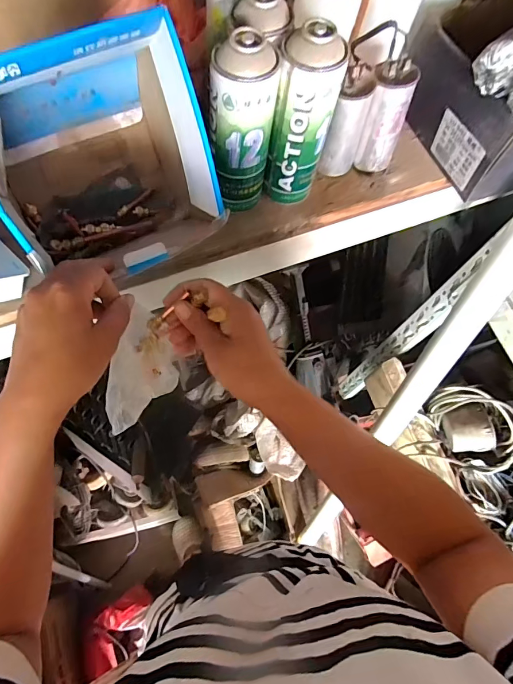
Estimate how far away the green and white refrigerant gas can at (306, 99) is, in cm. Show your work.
Opposite edges: (317, 17), (292, 203)
Physical span ~ 20.2 cm
Apparent span = sqrt((317 - 292)**2 + (203 - 17)**2) = 188 px
Focal length ~ 400 px
Distance from the camera = focal length * physical span / apparent span = 400 * 20.2 / 188 = 43.0 cm
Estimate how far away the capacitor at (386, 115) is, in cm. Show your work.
Opposite edges: (401, 59), (375, 173)
Physical span ~ 14.1 cm
Apparent span = sqrt((401 - 375)**2 + (173 - 59)**2) = 117 px
Distance from the camera = focal length * physical span / apparent span = 400 * 14.1 / 117 = 48.2 cm
